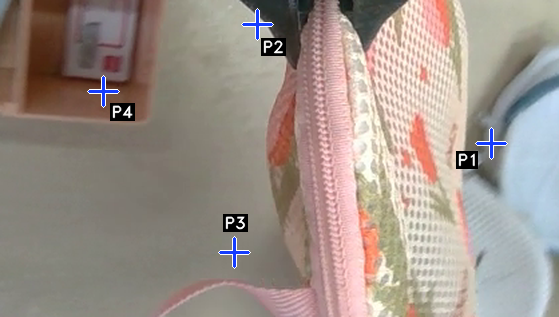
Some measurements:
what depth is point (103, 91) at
34.0 cm
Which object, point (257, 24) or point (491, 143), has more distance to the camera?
point (491, 143)
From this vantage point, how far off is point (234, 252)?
45.3 cm
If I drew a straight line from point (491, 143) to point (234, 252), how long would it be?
23.3 cm
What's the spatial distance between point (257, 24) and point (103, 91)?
11.5 cm
